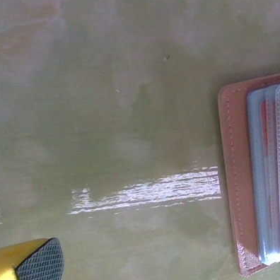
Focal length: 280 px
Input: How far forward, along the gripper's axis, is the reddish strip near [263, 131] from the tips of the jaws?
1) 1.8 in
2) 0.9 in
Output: 1)
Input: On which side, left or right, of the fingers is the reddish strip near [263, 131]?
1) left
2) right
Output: 2)
